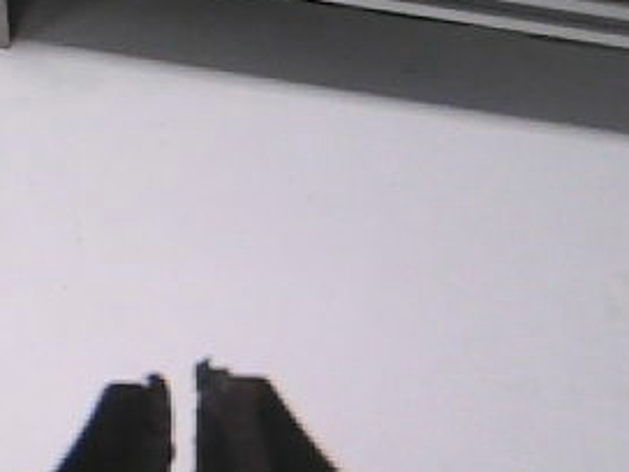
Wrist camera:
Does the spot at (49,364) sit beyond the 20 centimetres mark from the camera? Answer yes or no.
Yes
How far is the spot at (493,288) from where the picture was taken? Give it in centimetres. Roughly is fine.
Roughly 32 centimetres.
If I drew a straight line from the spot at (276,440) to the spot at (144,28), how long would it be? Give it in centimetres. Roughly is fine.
~24 centimetres
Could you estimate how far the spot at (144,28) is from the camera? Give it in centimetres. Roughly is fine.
33 centimetres or so.
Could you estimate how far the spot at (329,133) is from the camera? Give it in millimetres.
It's 329 millimetres away.
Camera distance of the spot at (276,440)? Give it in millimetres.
The camera is 103 millimetres from the spot at (276,440).
